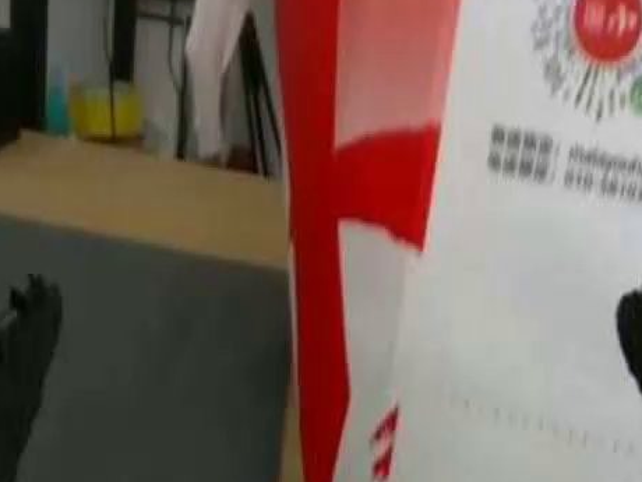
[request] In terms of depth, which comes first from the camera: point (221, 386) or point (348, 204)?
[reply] Point (348, 204)
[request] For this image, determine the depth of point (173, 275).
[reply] Around 20.9 in
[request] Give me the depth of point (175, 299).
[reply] Around 19.5 in
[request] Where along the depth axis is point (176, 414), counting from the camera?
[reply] Around 15.0 in
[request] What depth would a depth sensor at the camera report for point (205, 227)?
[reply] Around 25.1 in
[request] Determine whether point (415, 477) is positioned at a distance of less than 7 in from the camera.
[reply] Nope
